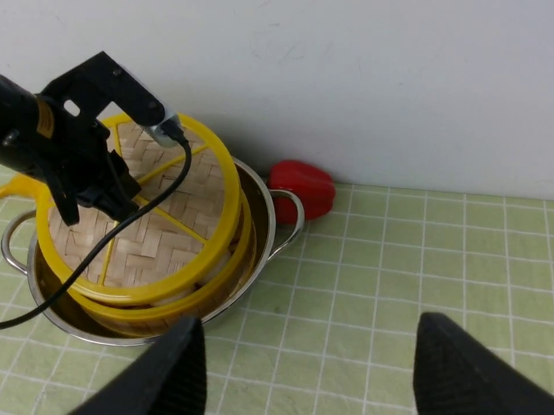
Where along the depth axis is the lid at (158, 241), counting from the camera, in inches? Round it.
22 inches
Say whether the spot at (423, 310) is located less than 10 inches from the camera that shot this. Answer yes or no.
no
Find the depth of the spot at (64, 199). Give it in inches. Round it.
17 inches
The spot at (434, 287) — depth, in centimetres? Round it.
59 centimetres
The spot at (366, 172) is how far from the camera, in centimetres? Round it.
69 centimetres
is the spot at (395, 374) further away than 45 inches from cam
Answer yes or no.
no
